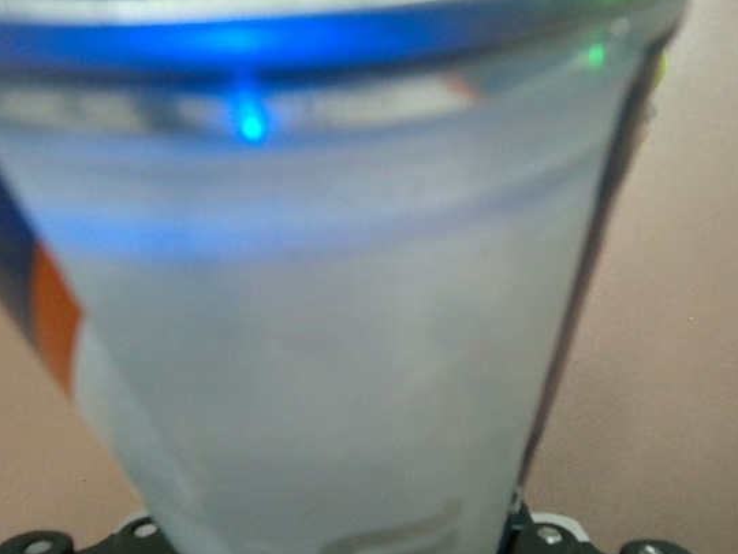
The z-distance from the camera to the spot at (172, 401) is 122 mm.
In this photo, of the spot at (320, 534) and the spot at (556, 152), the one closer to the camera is the spot at (320, 534).
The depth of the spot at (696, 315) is 287 mm.
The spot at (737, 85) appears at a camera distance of 513 mm.
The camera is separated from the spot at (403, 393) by 94 mm.
